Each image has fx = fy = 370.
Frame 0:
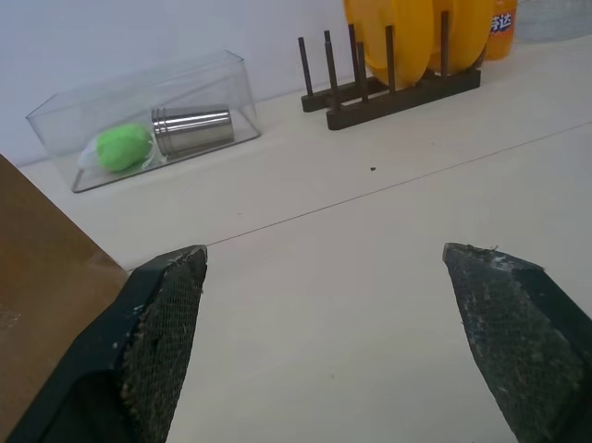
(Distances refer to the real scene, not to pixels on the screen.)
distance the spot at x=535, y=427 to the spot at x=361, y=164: 11.4 inches
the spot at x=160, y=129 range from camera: 16.4 inches
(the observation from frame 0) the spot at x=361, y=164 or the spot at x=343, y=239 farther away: the spot at x=361, y=164
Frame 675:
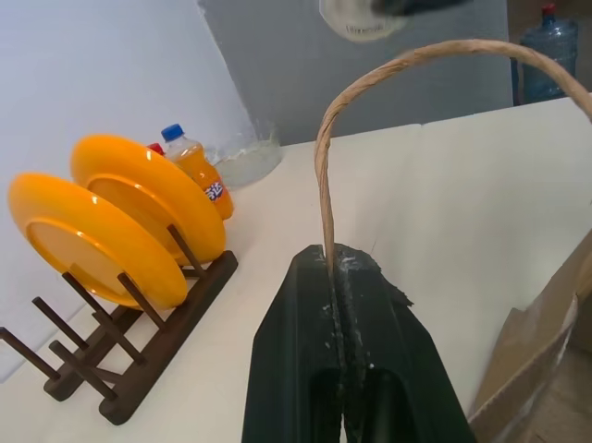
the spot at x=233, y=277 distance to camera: 17.2 inches
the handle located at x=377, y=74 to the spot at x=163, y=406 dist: 12.8 inches
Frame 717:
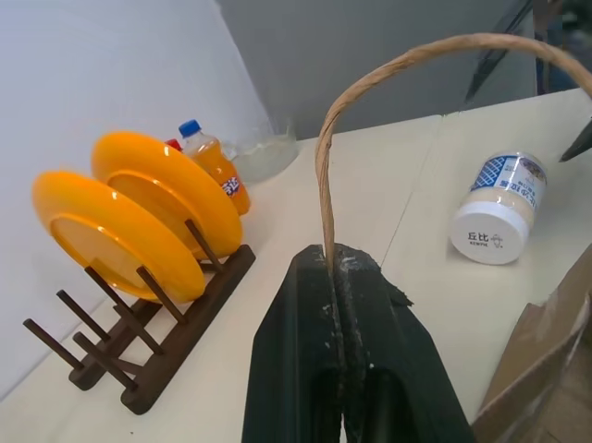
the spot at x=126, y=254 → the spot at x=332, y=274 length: 11.6 inches
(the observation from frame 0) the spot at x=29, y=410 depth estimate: 2.2 inches
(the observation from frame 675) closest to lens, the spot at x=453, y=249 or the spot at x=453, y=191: the spot at x=453, y=249
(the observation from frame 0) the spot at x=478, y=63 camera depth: 18.3 inches
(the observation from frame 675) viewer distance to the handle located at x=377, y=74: 3.6 inches
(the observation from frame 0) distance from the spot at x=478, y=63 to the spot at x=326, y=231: 14.3 inches
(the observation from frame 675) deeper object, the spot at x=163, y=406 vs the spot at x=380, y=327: the spot at x=163, y=406
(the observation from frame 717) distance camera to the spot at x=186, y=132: 18.8 inches
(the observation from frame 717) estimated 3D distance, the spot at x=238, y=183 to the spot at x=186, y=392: 12.2 inches
